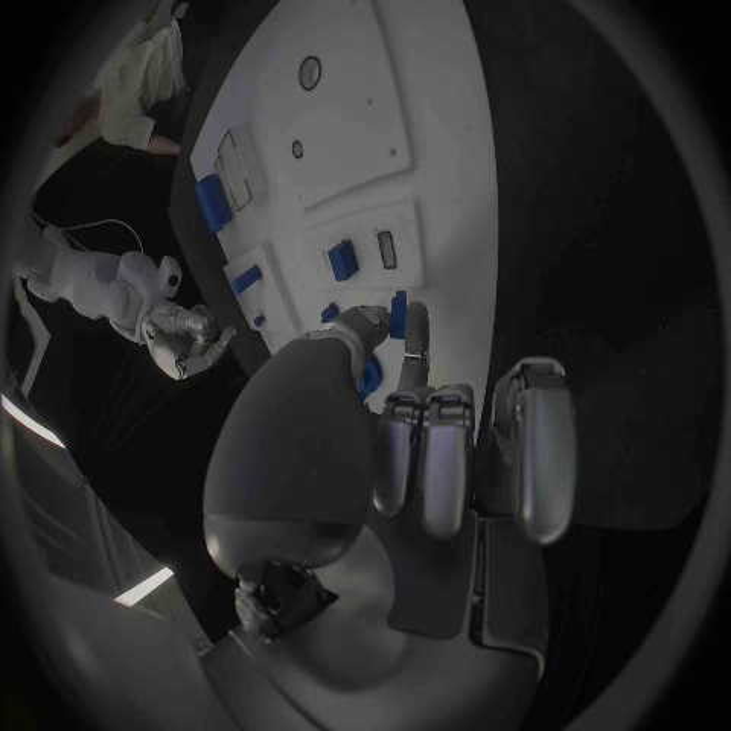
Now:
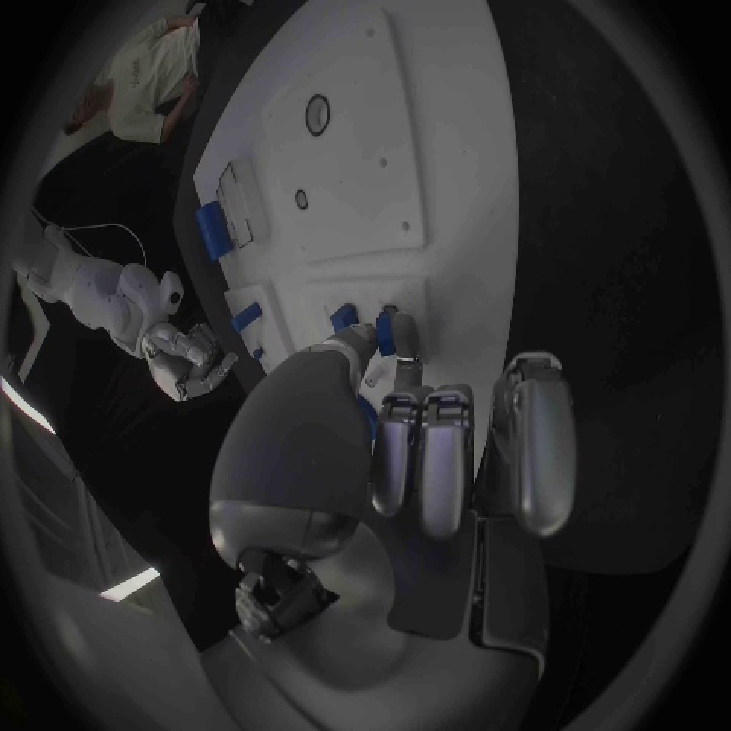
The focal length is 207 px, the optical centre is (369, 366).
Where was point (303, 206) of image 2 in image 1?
[299, 155]
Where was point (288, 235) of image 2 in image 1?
[285, 189]
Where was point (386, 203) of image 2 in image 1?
[374, 136]
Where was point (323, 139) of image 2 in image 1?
[315, 92]
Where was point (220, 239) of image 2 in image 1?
[218, 211]
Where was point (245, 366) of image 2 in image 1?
[244, 340]
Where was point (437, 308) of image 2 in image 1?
[429, 228]
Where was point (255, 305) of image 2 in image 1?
[254, 268]
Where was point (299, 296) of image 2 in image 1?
[297, 247]
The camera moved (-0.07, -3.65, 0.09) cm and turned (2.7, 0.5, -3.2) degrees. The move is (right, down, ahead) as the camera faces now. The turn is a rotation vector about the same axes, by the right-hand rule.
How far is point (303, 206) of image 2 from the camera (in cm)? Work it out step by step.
Same point in image 1: (299, 155)
Lens distortion: too large to triangulate
Estimated depth ≈ 13.2 cm
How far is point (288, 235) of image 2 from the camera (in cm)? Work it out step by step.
Same point in image 1: (285, 189)
Lens distortion: too large to triangulate
Estimated depth ≈ 16.4 cm
